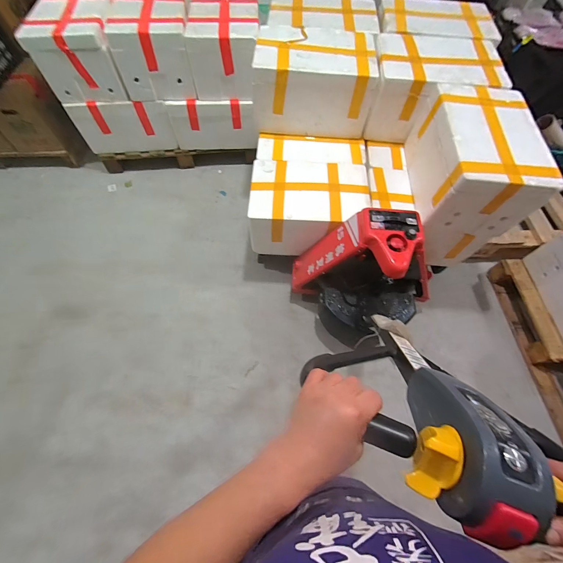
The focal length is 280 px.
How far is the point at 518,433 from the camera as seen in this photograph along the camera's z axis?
28.0 centimetres

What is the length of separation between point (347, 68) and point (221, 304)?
1.20m

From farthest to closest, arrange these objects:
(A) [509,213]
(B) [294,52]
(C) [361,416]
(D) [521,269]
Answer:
(D) [521,269] → (B) [294,52] → (A) [509,213] → (C) [361,416]

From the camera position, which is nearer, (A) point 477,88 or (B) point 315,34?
(A) point 477,88

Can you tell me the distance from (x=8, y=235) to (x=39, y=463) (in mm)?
1299

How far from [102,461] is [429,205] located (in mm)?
1750

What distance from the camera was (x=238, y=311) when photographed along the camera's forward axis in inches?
56.56

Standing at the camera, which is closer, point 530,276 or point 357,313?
point 357,313

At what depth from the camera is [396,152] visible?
1.41m

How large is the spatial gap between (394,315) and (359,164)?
747 mm

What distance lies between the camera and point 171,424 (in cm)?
123.1

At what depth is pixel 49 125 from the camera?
1.63 meters

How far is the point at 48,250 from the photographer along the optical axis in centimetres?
168.4

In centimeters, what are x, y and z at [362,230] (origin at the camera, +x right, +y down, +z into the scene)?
(30.6, -19.1, 104.4)

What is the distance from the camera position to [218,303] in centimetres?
141.8

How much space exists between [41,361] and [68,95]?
135.0 cm

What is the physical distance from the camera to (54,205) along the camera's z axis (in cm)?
175.5

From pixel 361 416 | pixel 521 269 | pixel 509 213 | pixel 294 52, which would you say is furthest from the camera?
pixel 521 269

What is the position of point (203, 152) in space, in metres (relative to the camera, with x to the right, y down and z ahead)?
(-0.506, -0.841, 1.807)

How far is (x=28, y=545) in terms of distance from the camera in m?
1.11

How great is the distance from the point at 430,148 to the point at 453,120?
0.400 ft

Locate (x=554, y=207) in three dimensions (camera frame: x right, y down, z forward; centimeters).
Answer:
(170.9, -46.5, 173.6)
